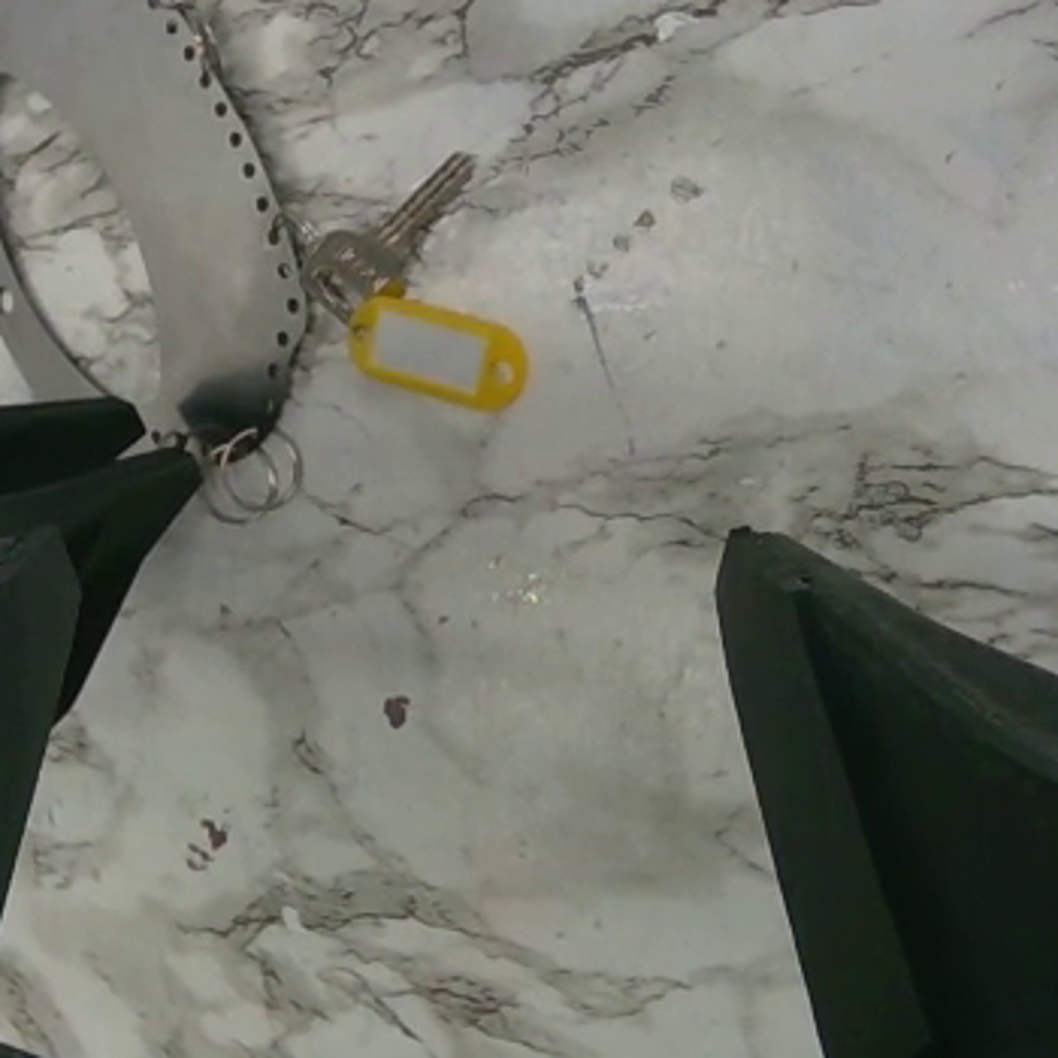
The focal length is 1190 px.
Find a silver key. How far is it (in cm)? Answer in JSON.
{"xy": [355, 267], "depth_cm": 30.1}
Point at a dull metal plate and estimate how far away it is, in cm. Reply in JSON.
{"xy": [74, 19], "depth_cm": 34.5}
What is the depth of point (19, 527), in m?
0.25
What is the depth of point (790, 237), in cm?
26.1
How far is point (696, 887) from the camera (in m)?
0.28
